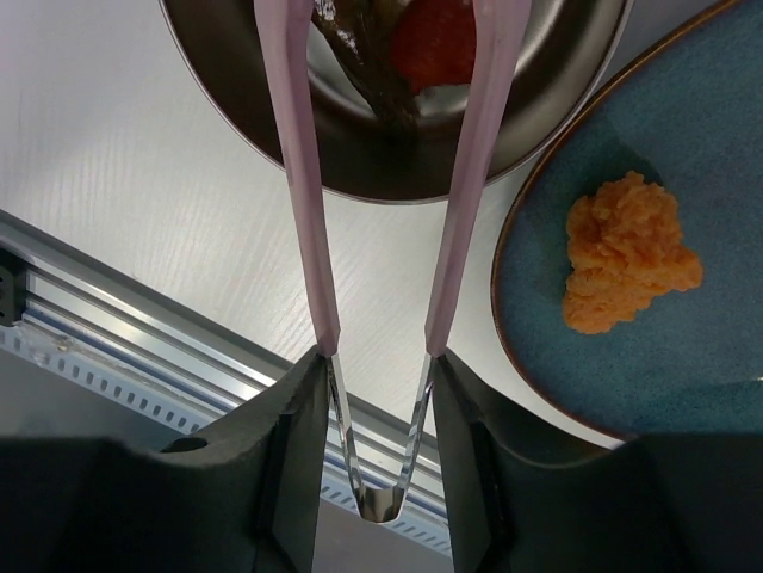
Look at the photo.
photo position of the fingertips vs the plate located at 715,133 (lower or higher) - lower
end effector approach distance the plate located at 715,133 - 0.053 m
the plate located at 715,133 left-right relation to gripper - right
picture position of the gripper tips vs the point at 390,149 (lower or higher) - lower
